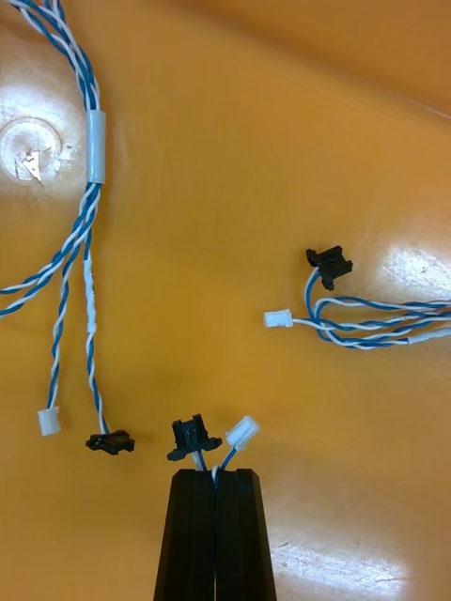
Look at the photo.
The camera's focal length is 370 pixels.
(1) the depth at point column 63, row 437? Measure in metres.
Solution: Estimated at 0.13 m.
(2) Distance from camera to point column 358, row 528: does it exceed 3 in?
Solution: yes
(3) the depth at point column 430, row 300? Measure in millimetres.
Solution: The camera is 122 mm from point column 430, row 300.
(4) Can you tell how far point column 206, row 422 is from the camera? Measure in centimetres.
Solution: Estimated at 13 cm.
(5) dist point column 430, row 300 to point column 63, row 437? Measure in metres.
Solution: The distance is about 0.13 m.
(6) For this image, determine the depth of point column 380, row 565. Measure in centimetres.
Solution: It's about 14 cm away.
